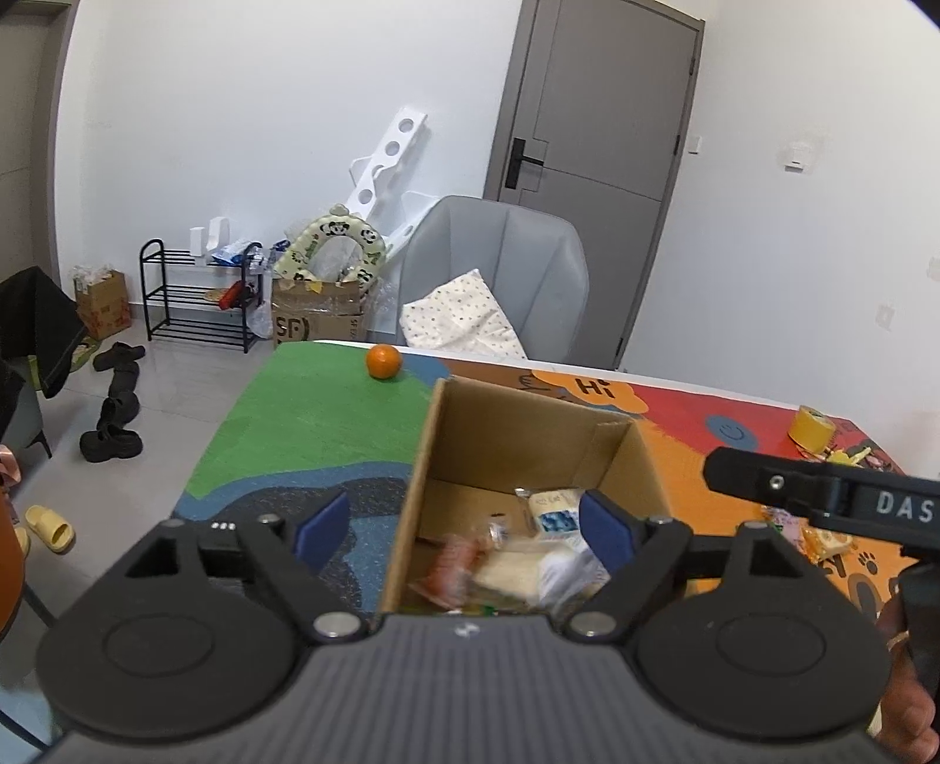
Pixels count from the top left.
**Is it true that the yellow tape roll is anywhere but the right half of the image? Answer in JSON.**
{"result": "no"}

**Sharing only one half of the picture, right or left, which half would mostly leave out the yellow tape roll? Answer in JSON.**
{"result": "left"}

